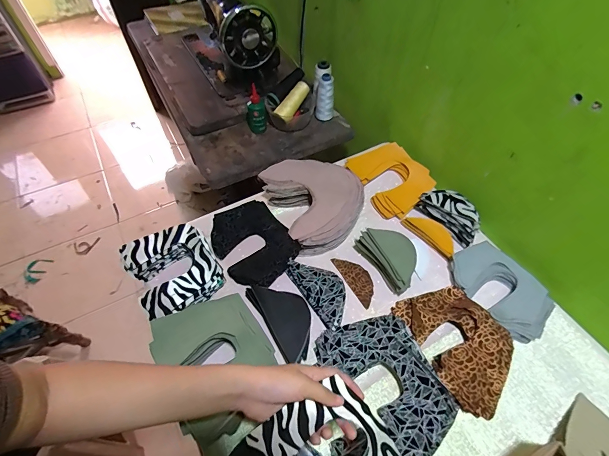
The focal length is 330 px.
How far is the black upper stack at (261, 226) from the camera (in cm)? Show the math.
Opposite edges: (214, 214), (275, 281)
Real span ≈ 16.8 cm
Apparent span = √((275 - 214)² + (281 - 214)²) = 91 px
Distance from the camera = focal length × real span / apparent span = 330 × 16.8 / 91 = 60.9 cm
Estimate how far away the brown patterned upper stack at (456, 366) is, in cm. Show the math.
Opposite edges: (406, 298), (492, 418)
Real span ≈ 22.8 cm
Apparent span = √((492 - 406)² + (418 - 298)²) = 148 px
Distance from the camera = focal length × real span / apparent span = 330 × 22.8 / 148 = 50.8 cm
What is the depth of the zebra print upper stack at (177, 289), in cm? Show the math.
Opposite edges: (140, 302), (223, 269)
Real span ≈ 15.6 cm
Apparent span = √((223 - 140)² + (302 - 269)²) = 89 px
Distance from the camera = focal length × real span / apparent span = 330 × 15.6 / 89 = 57.8 cm
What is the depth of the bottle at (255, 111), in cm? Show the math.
Opposite edges: (253, 82), (258, 134)
Real span ≈ 12.6 cm
Apparent span = √((258 - 253)² + (134 - 82)²) = 52 px
Distance from the camera = focal length × real span / apparent span = 330 × 12.6 / 52 = 80.0 cm
